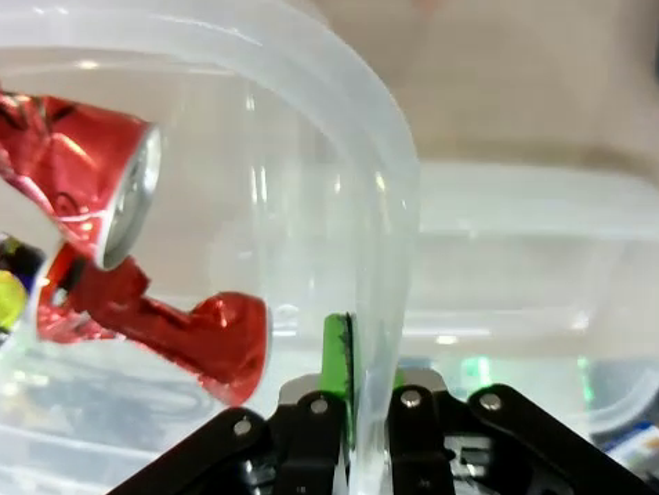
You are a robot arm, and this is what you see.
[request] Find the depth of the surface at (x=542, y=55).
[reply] It's 11.1 in away.
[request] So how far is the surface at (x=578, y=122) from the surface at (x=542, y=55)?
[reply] I'd say 2.2 in.
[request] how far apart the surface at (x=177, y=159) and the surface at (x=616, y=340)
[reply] Roughly 17.1 in.
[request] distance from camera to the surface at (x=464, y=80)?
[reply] Close to 11.7 in.
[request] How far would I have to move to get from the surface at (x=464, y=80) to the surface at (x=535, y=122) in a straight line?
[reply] Somewhere around 2.3 in.
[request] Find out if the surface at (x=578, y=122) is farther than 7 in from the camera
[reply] yes
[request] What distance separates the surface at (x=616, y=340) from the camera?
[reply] Maybe 17.3 in.
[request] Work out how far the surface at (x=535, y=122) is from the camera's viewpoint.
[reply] It's roughly 12.2 in from the lens.
